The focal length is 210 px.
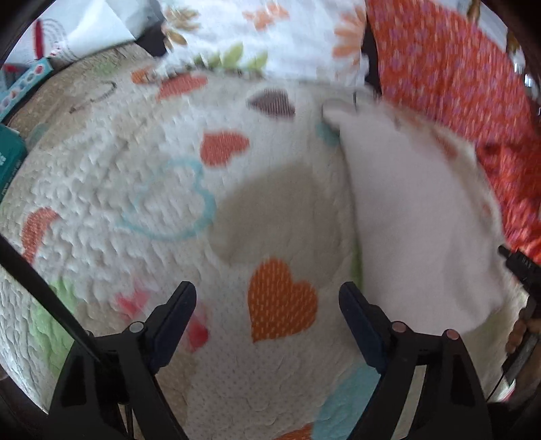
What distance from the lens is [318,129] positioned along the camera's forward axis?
25.6cm

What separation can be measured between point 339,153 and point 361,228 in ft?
0.371

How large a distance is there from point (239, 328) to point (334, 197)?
0.153 metres

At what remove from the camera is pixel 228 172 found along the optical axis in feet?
0.675

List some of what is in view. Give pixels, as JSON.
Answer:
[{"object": "flowered white fabric", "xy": [270, 34]}, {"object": "small pale pink-white garment", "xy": [416, 210]}]

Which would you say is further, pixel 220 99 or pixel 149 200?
pixel 220 99

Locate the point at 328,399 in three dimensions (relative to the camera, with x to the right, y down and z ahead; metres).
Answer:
(0.046, 0.132, 0.113)

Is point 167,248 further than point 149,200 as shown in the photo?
No

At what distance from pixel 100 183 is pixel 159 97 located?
17.5 centimetres

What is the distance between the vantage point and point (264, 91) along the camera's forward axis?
28.5cm

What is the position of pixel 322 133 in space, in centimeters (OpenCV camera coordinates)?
(7.4, -12.6, 25.4)

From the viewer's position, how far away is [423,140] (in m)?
0.301

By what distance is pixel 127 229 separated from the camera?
0.159m

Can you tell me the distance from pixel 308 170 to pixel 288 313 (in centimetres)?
14.9

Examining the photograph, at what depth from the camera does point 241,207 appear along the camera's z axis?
187mm

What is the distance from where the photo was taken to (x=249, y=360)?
125 mm

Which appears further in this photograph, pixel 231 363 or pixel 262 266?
pixel 262 266

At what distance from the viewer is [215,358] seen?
0.399 feet
